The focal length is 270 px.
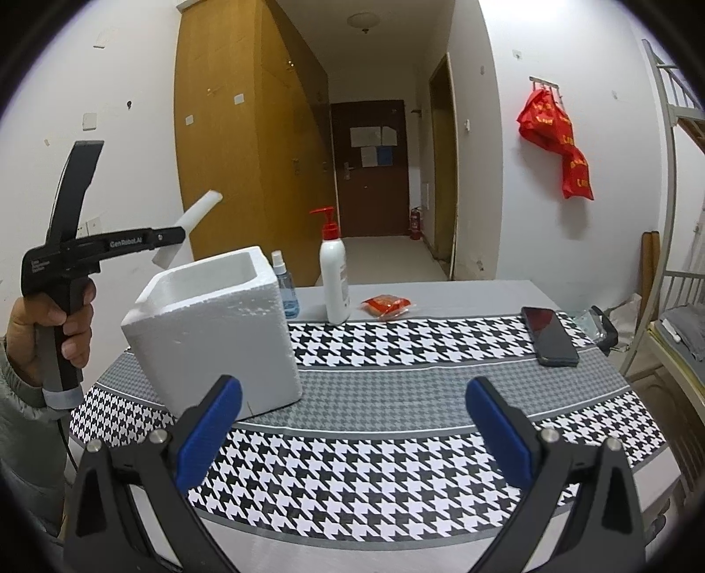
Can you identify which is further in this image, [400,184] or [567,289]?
[400,184]

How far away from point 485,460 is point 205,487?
0.295 metres

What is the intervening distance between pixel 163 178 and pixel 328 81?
310.5 cm

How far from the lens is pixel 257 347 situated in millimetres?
265

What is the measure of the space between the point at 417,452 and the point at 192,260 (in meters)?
1.799

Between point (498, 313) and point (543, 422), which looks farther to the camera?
point (498, 313)

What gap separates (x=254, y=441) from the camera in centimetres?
26.5

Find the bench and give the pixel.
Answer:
(396,388)

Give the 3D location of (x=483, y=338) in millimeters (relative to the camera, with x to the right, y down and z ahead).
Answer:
(215, 64, 405)

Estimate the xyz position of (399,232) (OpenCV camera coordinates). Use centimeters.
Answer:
(70.5, -102.0, 393.9)

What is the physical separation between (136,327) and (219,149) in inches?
58.72

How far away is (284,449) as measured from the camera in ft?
0.839

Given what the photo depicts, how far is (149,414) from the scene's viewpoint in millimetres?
285

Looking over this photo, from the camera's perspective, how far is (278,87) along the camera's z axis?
54.33 inches

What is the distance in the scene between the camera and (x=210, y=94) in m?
1.076

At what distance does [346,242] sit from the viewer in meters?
3.813

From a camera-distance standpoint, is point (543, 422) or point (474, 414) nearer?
point (474, 414)

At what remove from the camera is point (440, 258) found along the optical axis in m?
2.906
